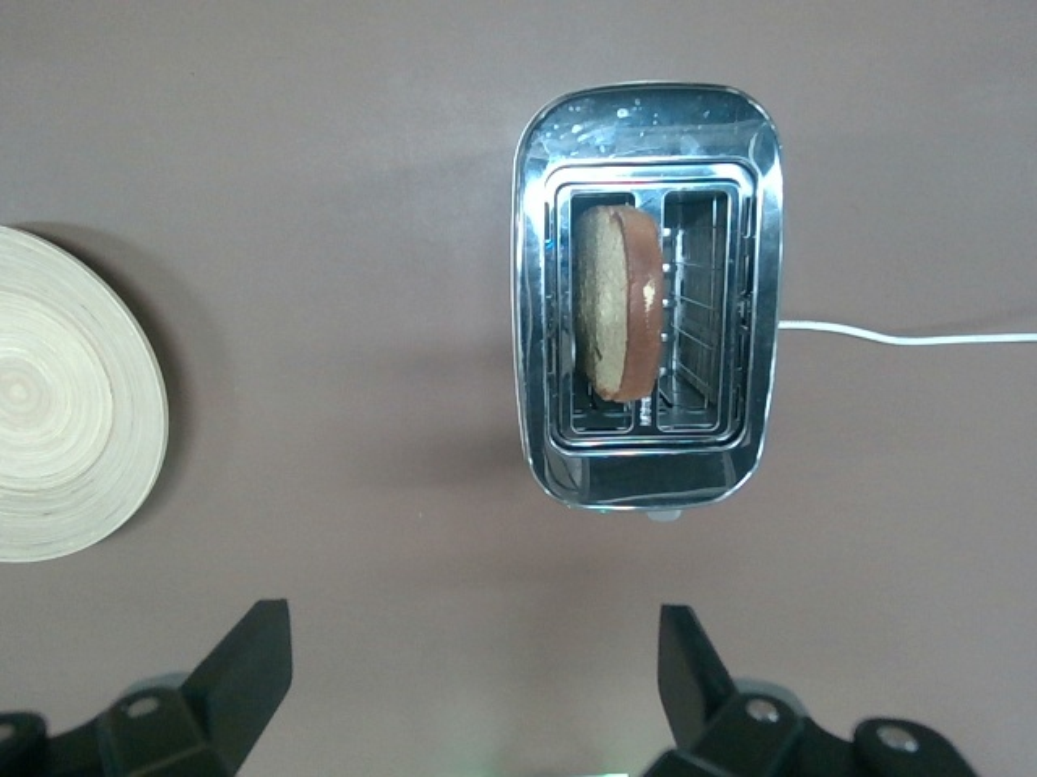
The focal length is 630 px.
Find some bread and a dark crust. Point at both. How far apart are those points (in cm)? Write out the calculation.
Bread: pixel (618, 266), depth ≈ 32.3 cm
Dark crust: pixel (639, 230), depth ≈ 31.0 cm
Difference in the image plane ≈ 1.8 cm
Depth difference = 32.3 − 31.0 = 1.3 cm
Straight-line distance = √(difference in the image plane² + depth difference²) = √(1.8² + 1.3²) = 2.2 cm
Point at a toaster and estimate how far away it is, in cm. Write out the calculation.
Location: (682, 152)
Edges: (641, 508), (650, 84)
Size in pixels = √((650 − 641)² + (508 − 84)²) = 424 px
Actual size ≈ 24.5 cm
Distance = focal length × actual size / size in pixels = 630 × 24.5 / 424 = 36.4 cm
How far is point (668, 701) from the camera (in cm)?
13.9
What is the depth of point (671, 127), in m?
0.337
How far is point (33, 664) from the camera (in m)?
0.632
